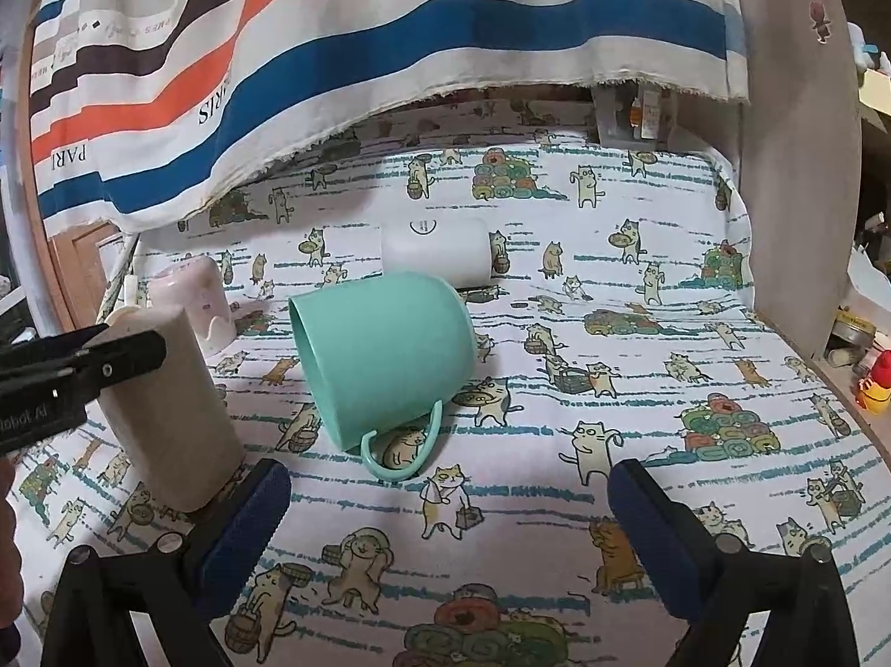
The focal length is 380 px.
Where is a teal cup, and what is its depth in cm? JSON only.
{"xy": [386, 348], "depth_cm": 18.2}
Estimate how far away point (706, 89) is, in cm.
26.7
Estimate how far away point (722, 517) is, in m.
0.147
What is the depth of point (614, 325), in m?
0.326
